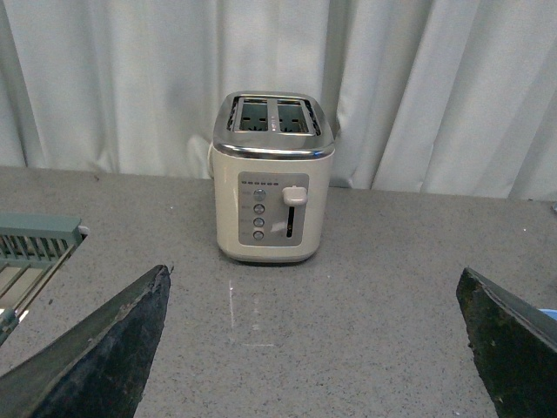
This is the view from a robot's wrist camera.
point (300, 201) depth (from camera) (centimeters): 39.9
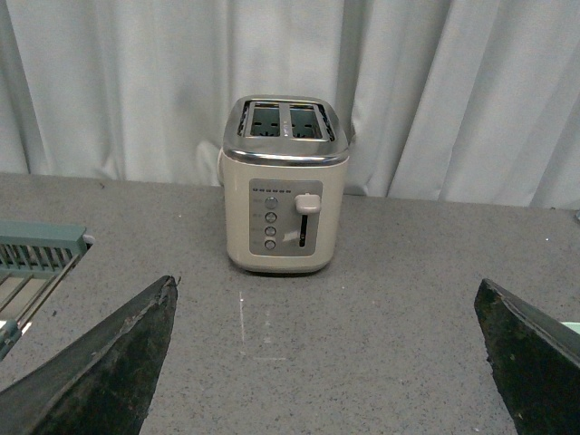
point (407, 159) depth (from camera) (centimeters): 65.2
